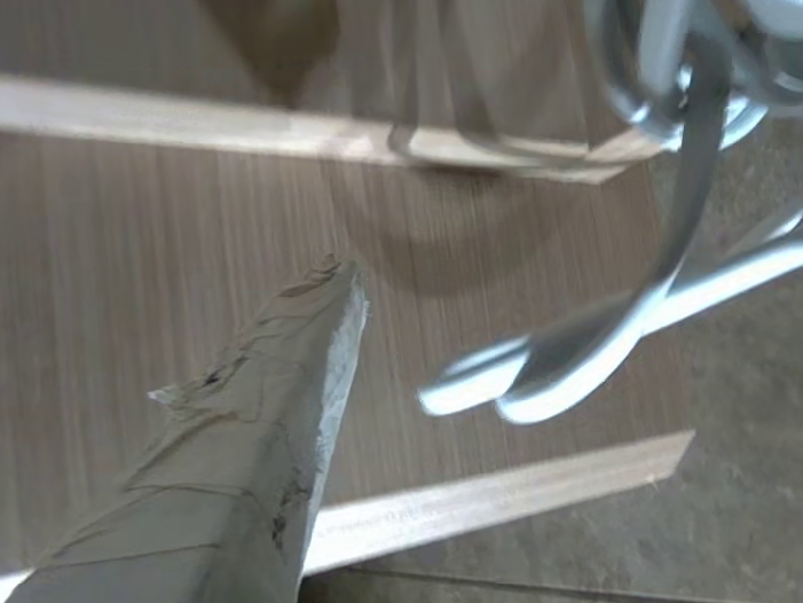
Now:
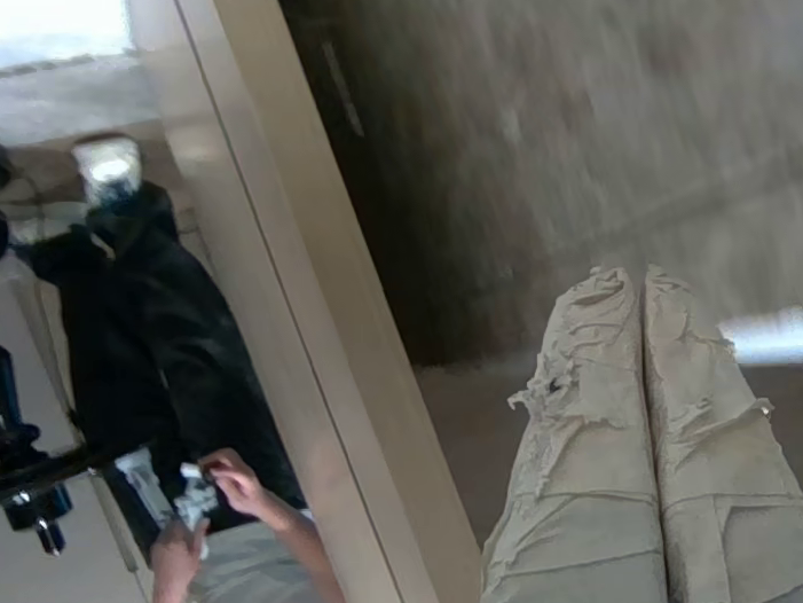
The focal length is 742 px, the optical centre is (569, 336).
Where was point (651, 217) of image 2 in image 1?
[499, 578]
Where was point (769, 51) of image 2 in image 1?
[597, 517]
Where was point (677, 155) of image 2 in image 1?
[526, 546]
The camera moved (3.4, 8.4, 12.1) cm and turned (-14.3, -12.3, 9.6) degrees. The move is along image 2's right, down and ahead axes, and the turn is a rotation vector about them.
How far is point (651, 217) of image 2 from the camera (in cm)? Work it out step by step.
Match in image 1: (499, 578)
Lens distortion: small
Corrected for the turn = (499, 578) rotated by (14.3, 12.3, -9.6) degrees = (683, 381)
Disparity in y = 381 - 217 = 164 px
Pixels from centre = 381 - 336 = 45 px
Depth = (focal length * move down - pixels from centre * move ahead) / disparity = (742 * 8.4 - 45 * 12.1) / 164 = (6232.8 - 544.5) / 164 = 5688.3 / 164 = 34.7 cm
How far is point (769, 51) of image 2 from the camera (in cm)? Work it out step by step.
Match in image 1: (597, 517)
Lens distortion: small
Corrected for the turn = (597, 517) rotated by (14.3, 12.3, -9.6) degrees = (772, 311)
Disparity in y = 311 - 51 = 260 px
Pixels from centre = 311 - 336 = -25 px
Depth = (focal length * move down - pixels from centre * move ahead) / disparity = (742 * 8.4 - (-25) * 12.1) / 260 = (6232.8 - (-302.5)) / 260 = 6535.3 / 260 = 25.1 cm
